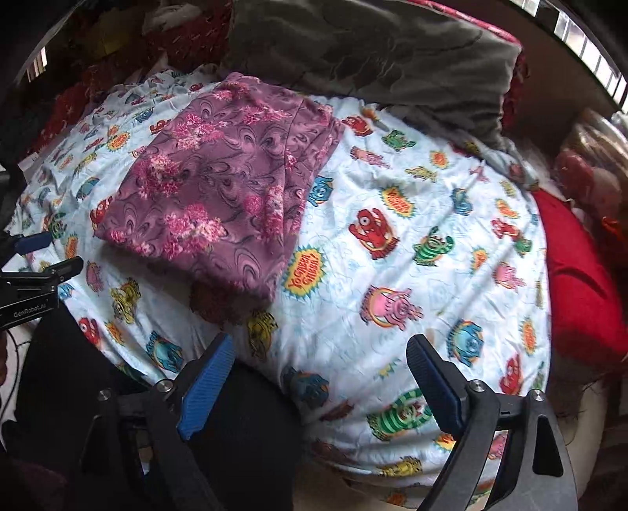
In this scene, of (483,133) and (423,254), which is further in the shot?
(483,133)

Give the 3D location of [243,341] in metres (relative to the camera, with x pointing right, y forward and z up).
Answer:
(-0.065, 0.200, -0.065)

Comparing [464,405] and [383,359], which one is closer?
[464,405]

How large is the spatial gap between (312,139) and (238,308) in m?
0.227

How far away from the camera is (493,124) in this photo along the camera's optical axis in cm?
30.7

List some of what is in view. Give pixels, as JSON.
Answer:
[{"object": "red cushion", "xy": [581, 283]}, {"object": "grey pillow", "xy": [373, 51]}]

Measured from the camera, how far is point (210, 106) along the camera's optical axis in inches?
10.23

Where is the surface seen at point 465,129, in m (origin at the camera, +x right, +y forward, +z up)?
(0.275, 0.332, 0.259)

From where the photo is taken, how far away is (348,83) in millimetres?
360

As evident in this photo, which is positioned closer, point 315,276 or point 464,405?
point 464,405

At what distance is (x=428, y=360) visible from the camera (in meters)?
0.086

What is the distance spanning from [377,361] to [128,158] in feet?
1.341

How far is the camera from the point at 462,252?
0.242 metres

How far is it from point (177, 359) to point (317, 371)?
13.2 cm

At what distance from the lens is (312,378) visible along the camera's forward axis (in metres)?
0.186

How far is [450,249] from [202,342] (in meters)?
0.274

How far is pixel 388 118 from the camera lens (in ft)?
1.159

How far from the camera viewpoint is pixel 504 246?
0.846 ft
